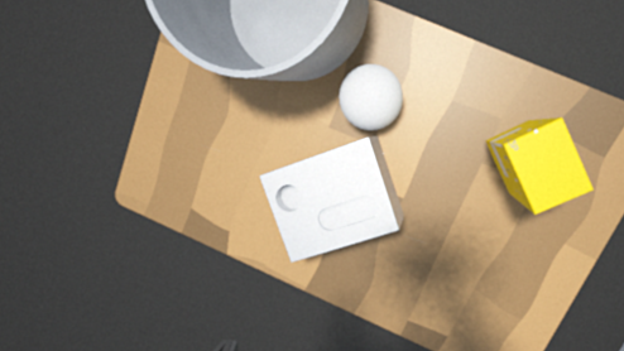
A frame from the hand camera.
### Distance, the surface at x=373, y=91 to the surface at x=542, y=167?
134 mm.

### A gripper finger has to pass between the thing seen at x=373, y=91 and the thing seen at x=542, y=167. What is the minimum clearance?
74 mm.

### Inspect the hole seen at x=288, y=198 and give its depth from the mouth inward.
15 mm.

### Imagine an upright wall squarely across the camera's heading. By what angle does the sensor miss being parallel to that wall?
75 degrees.

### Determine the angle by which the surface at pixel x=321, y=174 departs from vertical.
90 degrees.

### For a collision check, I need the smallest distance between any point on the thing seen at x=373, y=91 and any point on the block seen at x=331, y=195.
5 mm.

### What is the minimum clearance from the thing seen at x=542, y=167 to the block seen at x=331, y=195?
84 mm.

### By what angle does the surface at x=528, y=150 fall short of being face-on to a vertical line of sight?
0 degrees.

